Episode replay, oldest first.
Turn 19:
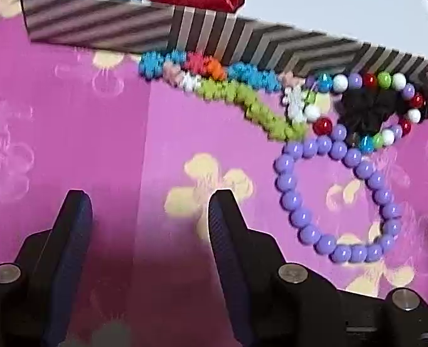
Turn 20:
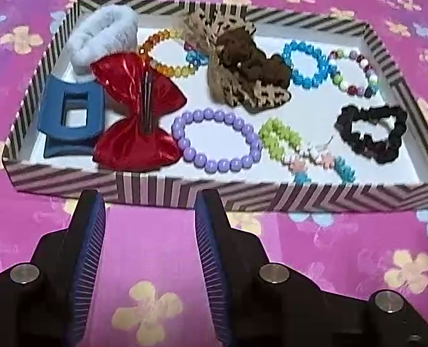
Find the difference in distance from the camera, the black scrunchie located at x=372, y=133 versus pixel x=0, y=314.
27 cm
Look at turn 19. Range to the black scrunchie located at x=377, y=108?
20 cm
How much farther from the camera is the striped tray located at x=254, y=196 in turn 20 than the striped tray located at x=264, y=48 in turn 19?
6 cm
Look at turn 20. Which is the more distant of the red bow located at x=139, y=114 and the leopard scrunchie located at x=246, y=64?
the leopard scrunchie
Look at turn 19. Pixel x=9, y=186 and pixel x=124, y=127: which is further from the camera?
pixel x=124, y=127
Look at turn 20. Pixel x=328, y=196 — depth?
25 cm
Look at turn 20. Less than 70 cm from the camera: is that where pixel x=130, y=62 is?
yes
